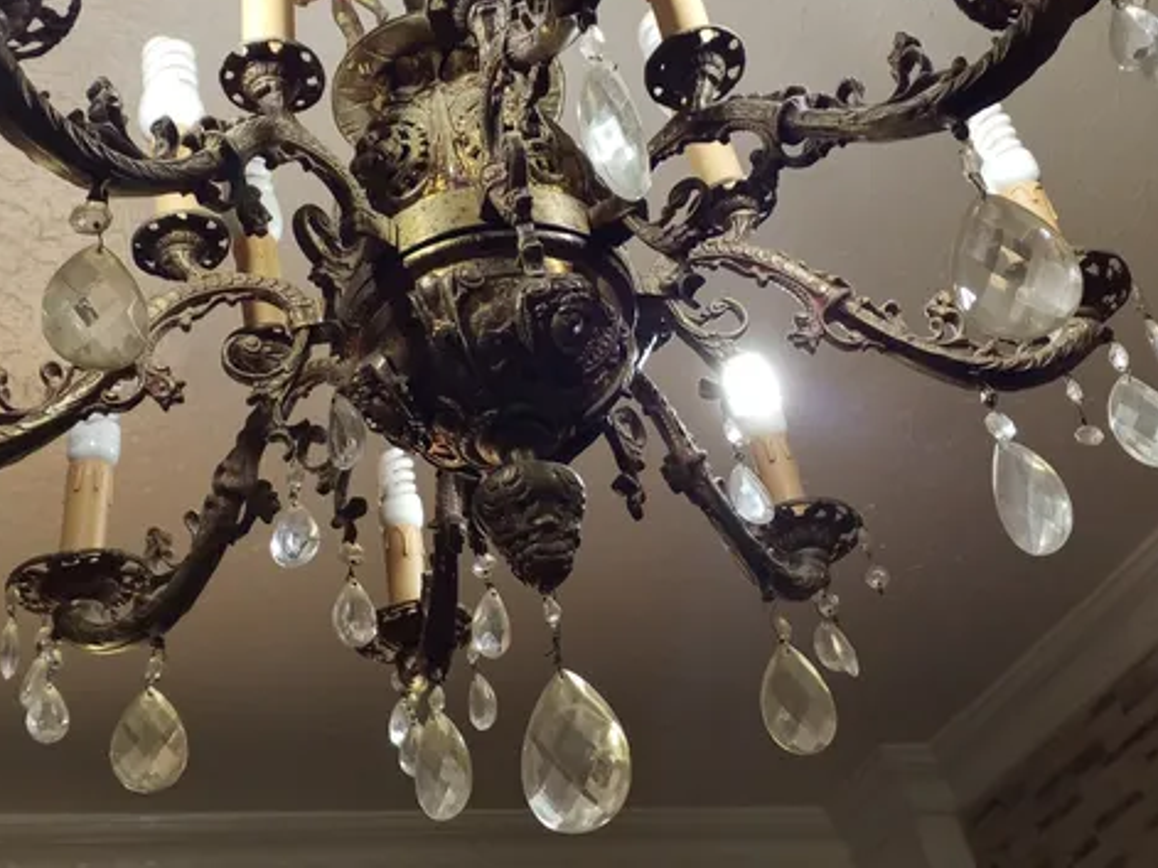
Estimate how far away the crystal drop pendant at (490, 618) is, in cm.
96.4
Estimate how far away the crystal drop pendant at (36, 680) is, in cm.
109.5
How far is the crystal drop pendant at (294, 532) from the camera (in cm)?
92.3
